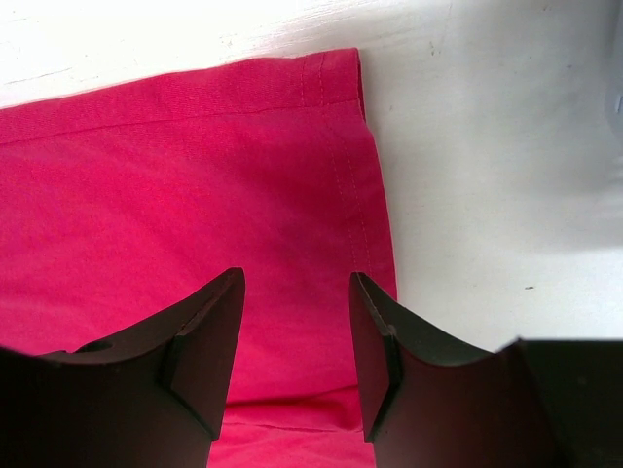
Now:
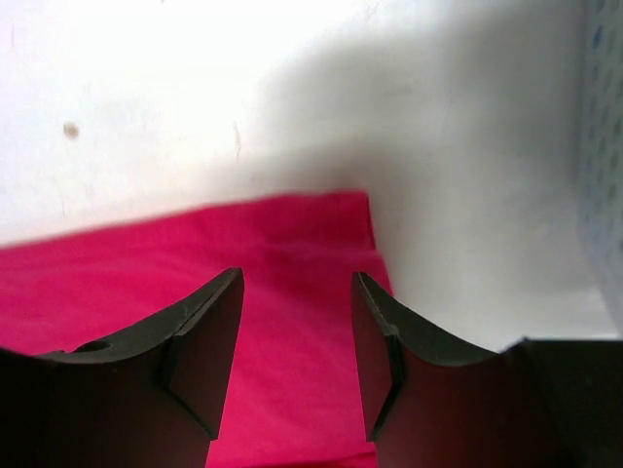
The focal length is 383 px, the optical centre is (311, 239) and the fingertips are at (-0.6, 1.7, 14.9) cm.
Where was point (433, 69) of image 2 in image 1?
out of view
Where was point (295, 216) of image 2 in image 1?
[271, 82]
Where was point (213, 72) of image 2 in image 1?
out of view
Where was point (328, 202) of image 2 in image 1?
[311, 62]
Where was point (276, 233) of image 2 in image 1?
[249, 106]
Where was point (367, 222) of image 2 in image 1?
[356, 87]
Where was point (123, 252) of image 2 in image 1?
[63, 132]
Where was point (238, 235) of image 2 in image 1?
[203, 110]
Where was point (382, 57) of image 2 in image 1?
out of view
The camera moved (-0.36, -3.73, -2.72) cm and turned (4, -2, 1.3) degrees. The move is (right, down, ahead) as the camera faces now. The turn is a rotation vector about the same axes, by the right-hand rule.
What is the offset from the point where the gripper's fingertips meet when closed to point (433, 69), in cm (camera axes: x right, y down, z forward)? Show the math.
Same point in image 1: out of view, so can't triangulate
Estimated depth ≈ 14.9 cm
Right of the camera = (x - centre x) × depth / focal length = (433 - 311) × 14.9 / 383 = 4.7 cm
Down from the camera = (y - centre y) × depth / focal length = (69 - 239) × 14.9 / 383 = -6.6 cm
From the fingertips = (right, down, depth) - fingertips = (4.7, -6.6, 14.9) - (-0.6, 1.7, 14.9) = (5.3, -8.3, 0.0) cm
Is that point where the fingertips would close? no
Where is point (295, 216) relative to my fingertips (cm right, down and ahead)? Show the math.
Same point in image 1: (271, 82)
Lens distortion: small
Corrected for the turn = (271, 82) rotated by (-4, 2, -1.3) degrees = (282, 114)
Shift in y = 114 - 216 = -102 px
Pixels from centre = 114 - 239 = -125 px
Depth = (focal length × move down - pixels from centre × move ahead) / shift = (383 × (-3.73) - (-125) × (-2.72)) / (-102) = (-1428.59 - 340) / (-102) = -1768.59 / (-102) = 17.3 cm
Right of the camera = (x - centre x) × depth / focal length = (295 - 311) × 17.3 / 383 = -0.7 cm
Down from the camera = (y - centre y) × depth / focal length = (216 - 239) × 17.3 / 383 = -1.0 cm
From the fingertips = (right, down, depth) - fingertips = (-0.7, -1.0, 17.3) - (-0.6, 1.7, 14.9) = (-0.1, -2.7, 2.4) cm
Is that point where the fingertips would close? no
